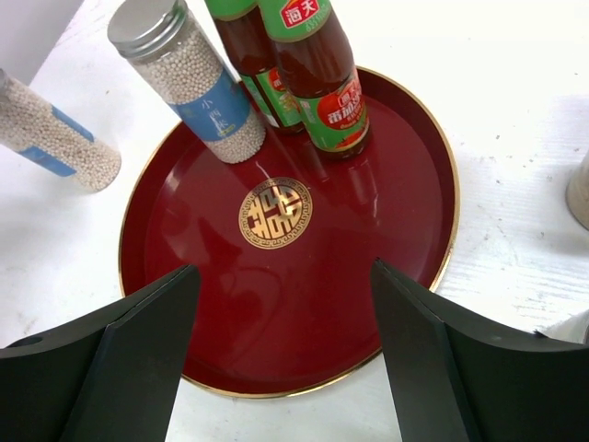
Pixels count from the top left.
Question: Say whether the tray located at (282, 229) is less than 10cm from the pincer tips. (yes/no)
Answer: no

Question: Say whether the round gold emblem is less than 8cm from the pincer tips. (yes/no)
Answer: no

